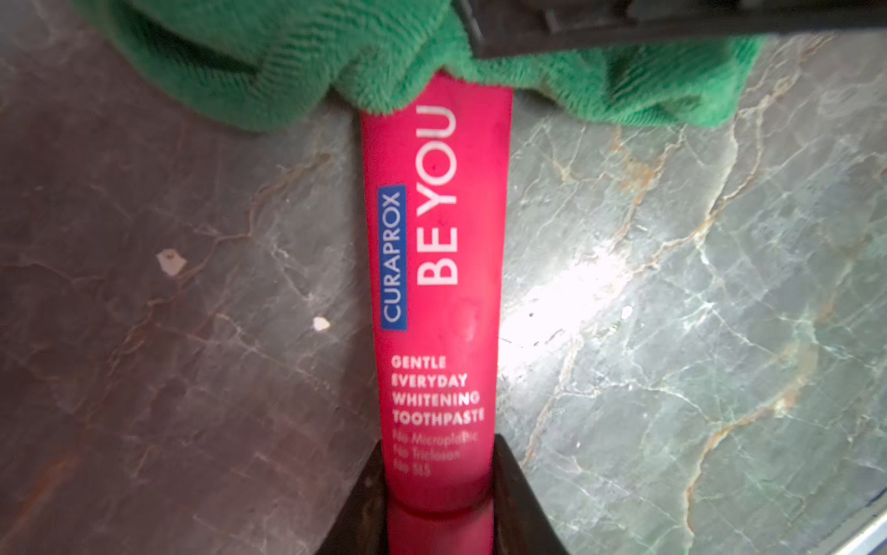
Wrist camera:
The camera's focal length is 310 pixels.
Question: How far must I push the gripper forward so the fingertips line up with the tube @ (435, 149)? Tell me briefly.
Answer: About 0.6 inches.

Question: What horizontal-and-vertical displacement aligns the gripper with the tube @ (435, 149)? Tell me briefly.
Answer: 0.0 inches to the left and 3.1 inches up, roughly.

